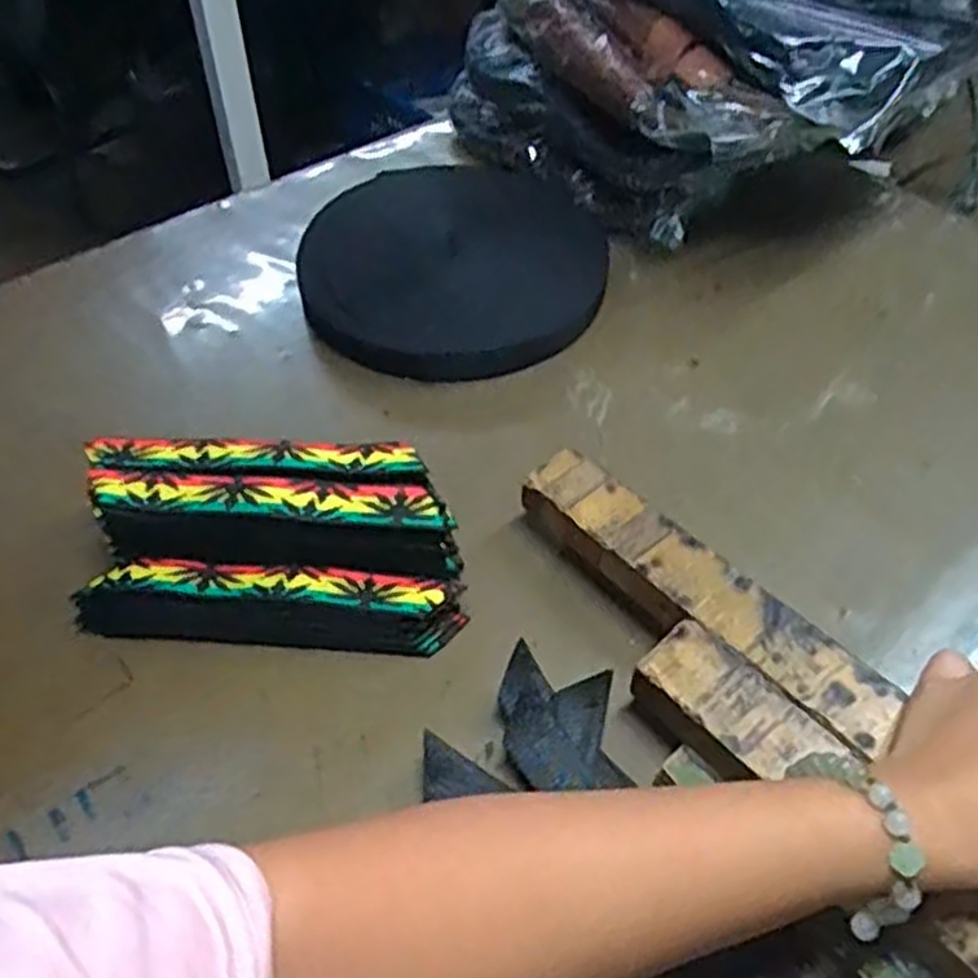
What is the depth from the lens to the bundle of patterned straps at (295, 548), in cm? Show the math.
Opposite edges: (72, 597), (469, 621)
Real size across the line of sight ≈ 19.7 cm
Size in the image = √((469 − 72)² + (621 − 597)²) = 398 px
Focal length ≈ 890 px
Distance = focal length × real size / size in the image = 890 × 19.7 / 398 = 44.1 cm
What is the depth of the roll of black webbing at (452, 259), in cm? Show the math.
Opposite edges: (296, 269), (609, 269)
Real size across the line of sight ≈ 22.3 cm
Size in the image = 609 − 296 = 313 px
Distance = focal length × real size / size in the image = 890 × 22.3 / 313 = 63.4 cm
